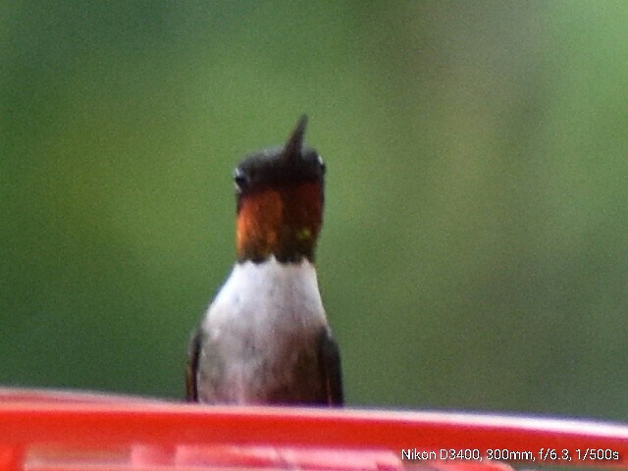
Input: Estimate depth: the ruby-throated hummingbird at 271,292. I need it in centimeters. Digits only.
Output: 24.8
